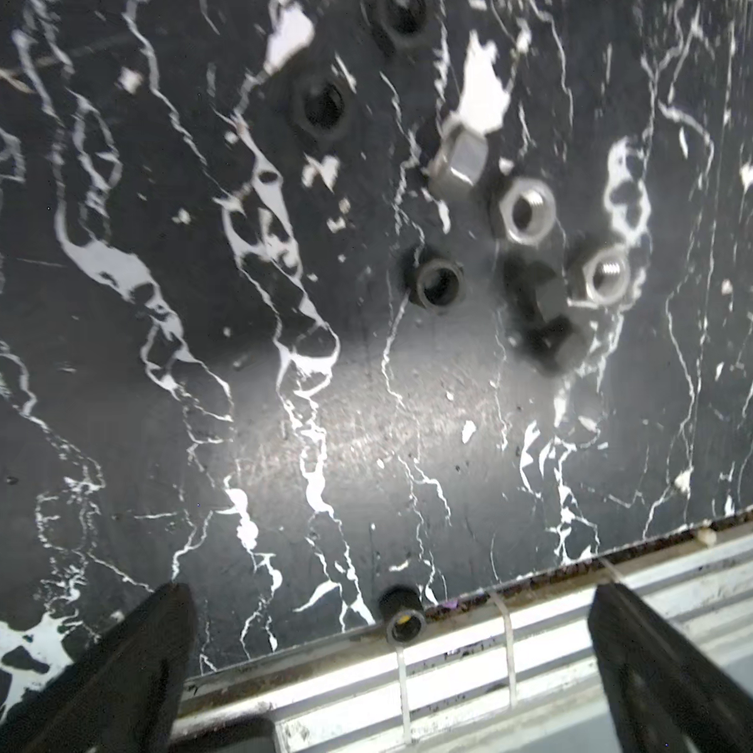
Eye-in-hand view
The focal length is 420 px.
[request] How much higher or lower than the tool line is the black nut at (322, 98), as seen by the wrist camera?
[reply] 101mm up
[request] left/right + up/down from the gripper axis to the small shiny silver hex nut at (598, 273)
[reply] 94mm right, 37mm up
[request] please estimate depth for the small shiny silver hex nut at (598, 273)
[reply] 195mm
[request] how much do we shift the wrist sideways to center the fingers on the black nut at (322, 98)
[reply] 26mm left
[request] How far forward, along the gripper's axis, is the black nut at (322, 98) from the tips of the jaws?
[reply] 115mm
